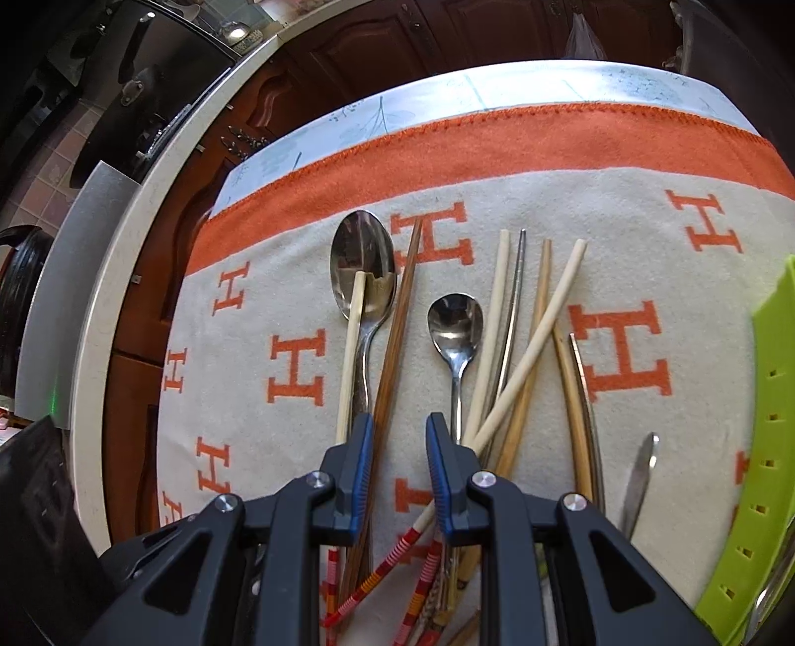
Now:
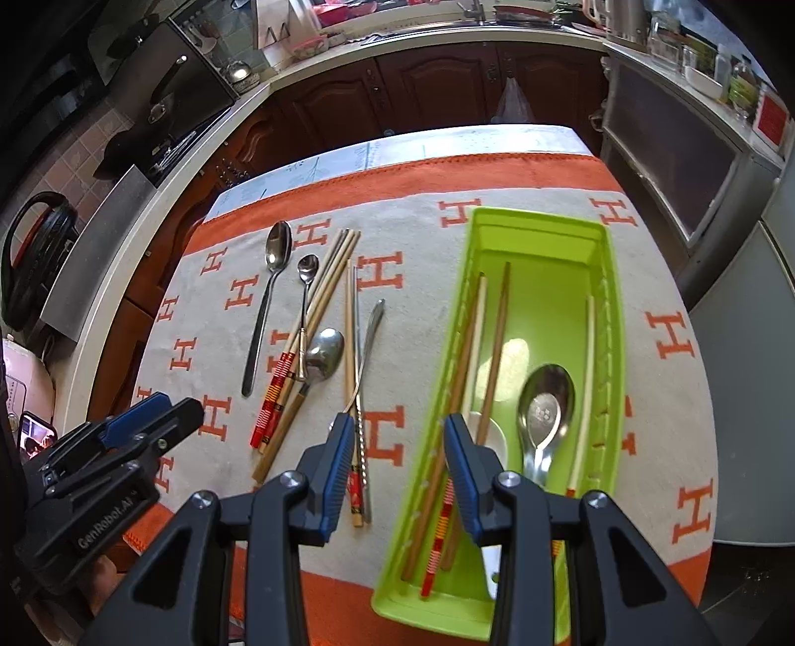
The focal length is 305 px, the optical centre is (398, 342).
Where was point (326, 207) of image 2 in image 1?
[441, 176]
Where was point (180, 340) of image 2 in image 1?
[202, 440]
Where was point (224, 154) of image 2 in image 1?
[229, 120]
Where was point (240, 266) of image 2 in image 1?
[282, 303]
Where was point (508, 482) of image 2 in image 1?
on the gripper
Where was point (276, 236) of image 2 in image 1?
[353, 248]
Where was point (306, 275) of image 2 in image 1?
[455, 350]
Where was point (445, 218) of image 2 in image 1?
[691, 230]
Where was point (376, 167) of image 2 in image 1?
[507, 107]
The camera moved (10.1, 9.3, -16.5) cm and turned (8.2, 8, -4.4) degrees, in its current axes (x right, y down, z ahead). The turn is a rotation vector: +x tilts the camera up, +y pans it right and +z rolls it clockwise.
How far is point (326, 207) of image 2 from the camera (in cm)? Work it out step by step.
Match in image 1: (441, 176)
Lens distortion: too large to triangulate
Depth by eye ~ 35.2 cm
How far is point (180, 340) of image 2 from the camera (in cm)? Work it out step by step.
Match in image 1: (202, 440)
Lens distortion: too large to triangulate
Depth by eye ~ 32.7 cm
